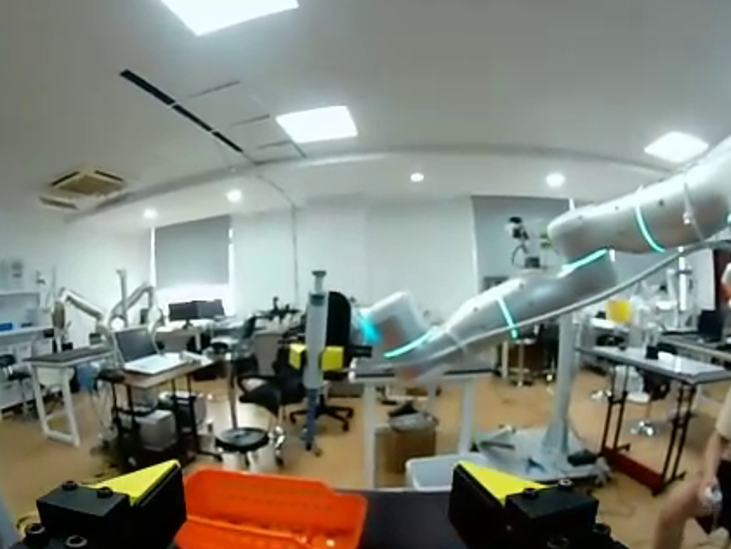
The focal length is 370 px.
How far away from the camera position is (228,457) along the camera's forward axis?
2220 mm

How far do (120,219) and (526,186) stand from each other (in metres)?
6.021

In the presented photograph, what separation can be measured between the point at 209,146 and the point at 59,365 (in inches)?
94.60

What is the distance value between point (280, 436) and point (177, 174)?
313.4 centimetres

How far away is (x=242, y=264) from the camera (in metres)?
5.497

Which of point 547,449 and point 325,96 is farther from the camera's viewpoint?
point 325,96

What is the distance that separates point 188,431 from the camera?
242.3 cm

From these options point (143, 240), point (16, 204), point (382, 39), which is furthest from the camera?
point (143, 240)

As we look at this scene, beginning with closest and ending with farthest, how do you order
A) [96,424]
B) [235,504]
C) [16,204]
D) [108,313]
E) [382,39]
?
[235,504] → [382,39] → [108,313] → [96,424] → [16,204]

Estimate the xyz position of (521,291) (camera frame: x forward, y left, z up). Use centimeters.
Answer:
(63.3, -28.6, -2.2)

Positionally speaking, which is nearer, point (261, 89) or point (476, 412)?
point (261, 89)

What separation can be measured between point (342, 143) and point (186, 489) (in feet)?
11.526

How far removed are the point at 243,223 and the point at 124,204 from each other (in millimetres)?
1957

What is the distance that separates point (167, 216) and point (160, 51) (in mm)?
3976

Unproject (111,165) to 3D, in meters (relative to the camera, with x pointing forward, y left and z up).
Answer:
(3.058, 2.541, 1.248)

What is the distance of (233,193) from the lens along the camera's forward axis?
4.582 m

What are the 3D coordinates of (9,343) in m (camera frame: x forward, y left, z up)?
(2.809, 4.215, -0.626)

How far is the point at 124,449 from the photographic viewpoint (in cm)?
185.6

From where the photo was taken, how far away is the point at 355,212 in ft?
17.522

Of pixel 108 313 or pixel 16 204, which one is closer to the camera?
pixel 108 313

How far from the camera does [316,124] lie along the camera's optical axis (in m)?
2.970

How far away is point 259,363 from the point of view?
396.2 centimetres

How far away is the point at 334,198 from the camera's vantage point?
5.384 metres
